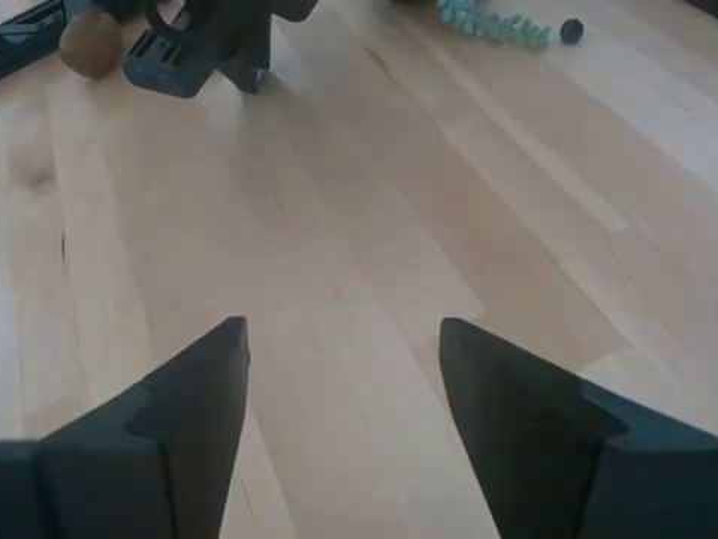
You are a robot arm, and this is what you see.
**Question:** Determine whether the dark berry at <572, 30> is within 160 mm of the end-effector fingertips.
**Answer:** no

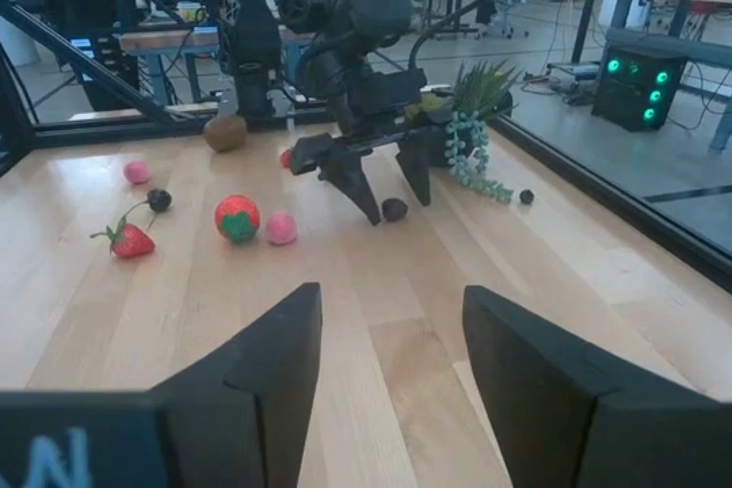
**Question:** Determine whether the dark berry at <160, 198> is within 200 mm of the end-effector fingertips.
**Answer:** no

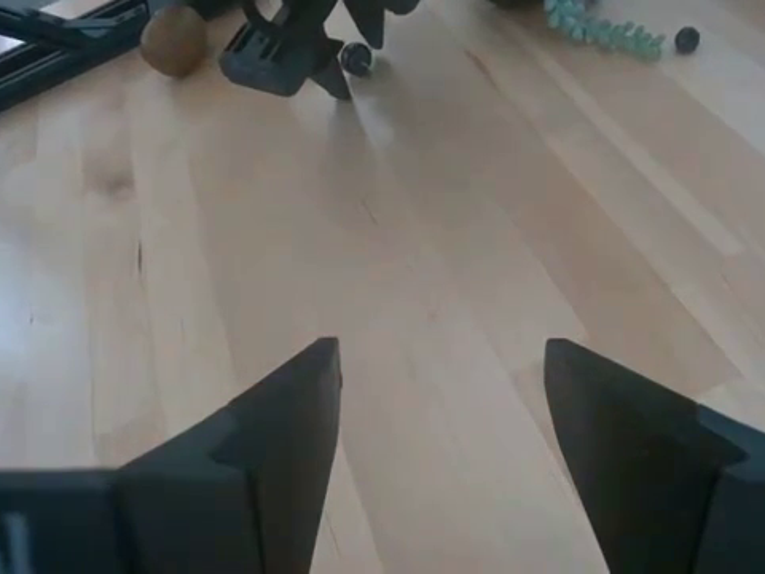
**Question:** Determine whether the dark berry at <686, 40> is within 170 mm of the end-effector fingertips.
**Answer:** no

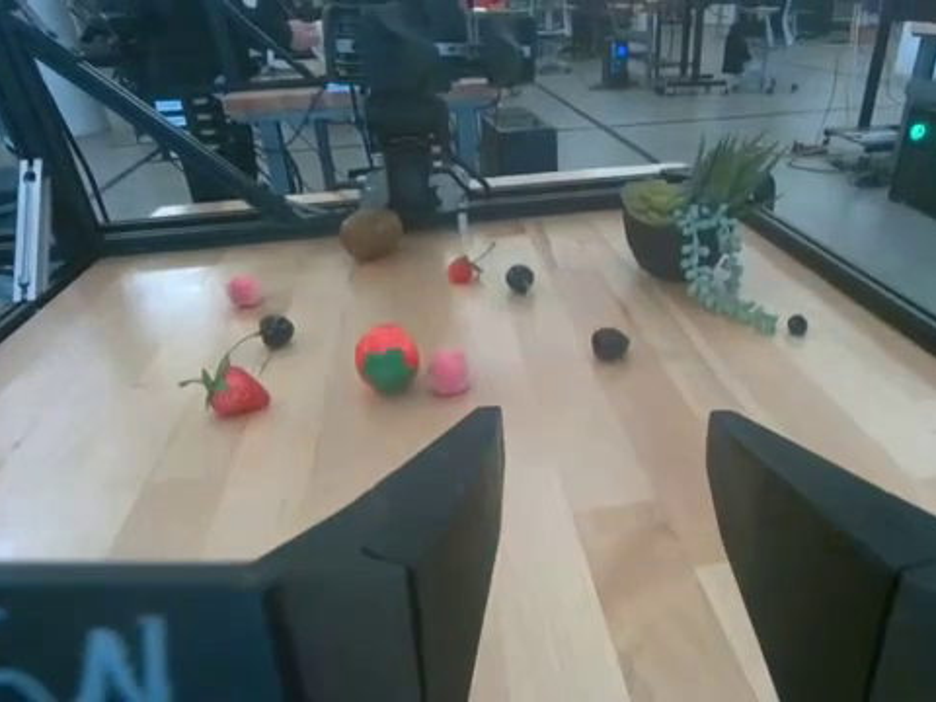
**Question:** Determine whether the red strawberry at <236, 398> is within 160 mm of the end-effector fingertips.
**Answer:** no

